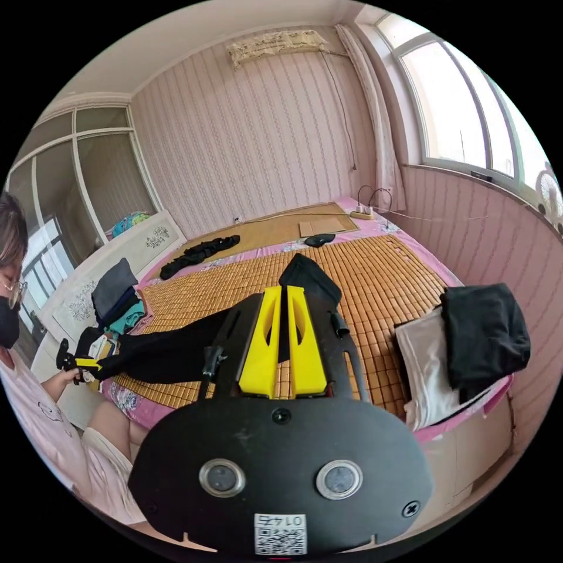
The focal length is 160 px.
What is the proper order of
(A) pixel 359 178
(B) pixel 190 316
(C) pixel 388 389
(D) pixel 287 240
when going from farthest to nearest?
(A) pixel 359 178
(D) pixel 287 240
(B) pixel 190 316
(C) pixel 388 389

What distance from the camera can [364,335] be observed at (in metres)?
0.43

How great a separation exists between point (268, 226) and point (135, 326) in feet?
4.26

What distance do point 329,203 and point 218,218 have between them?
1359mm

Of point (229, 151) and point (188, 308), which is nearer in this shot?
point (188, 308)

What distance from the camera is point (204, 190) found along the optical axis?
168.2 centimetres

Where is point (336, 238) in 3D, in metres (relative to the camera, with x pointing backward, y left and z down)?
(-0.944, -0.348, -0.286)

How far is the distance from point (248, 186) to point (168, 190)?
3.632 feet

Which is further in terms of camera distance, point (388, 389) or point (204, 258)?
point (204, 258)

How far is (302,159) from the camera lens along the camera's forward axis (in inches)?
57.37

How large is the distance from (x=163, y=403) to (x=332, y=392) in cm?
63.4

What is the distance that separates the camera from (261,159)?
1475 millimetres

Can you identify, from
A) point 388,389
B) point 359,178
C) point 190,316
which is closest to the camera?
point 388,389

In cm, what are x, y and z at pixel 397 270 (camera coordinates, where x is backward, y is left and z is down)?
(-59.2, -50.2, -6.7)

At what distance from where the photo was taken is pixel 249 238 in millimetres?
1329

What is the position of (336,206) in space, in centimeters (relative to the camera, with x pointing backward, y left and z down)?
(-147.9, -57.2, -79.8)

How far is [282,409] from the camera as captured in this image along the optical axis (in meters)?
0.05

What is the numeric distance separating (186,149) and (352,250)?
7.006 feet

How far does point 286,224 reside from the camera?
4.484 feet

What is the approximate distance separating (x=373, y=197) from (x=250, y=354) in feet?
6.70

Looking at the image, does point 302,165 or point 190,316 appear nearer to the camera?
point 190,316

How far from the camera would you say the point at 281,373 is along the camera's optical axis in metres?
0.40

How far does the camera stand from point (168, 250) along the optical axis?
68.56 inches
